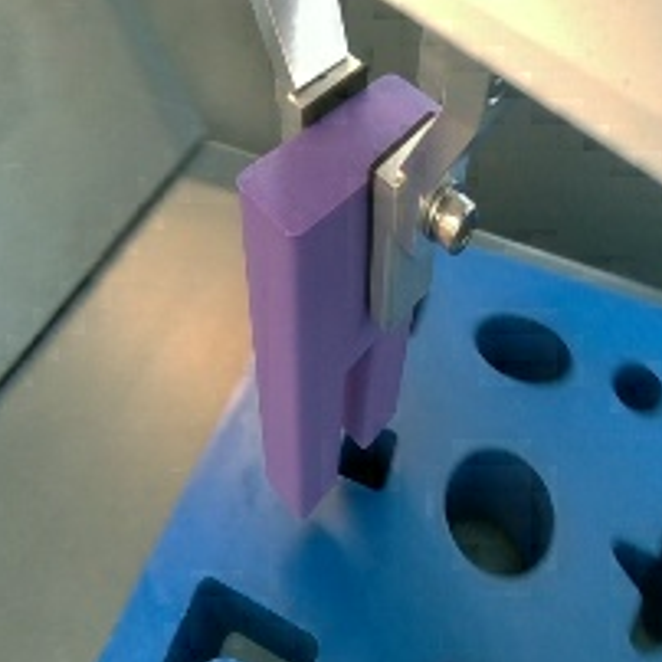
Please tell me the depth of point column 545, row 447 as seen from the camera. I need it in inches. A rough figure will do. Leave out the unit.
8
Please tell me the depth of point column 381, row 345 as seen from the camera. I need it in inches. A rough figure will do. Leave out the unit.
7
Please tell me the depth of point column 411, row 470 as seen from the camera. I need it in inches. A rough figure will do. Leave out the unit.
8
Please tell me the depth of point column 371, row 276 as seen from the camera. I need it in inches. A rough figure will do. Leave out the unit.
5
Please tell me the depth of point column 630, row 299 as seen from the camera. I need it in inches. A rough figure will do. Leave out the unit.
10
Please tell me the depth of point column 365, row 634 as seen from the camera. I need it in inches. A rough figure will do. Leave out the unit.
7
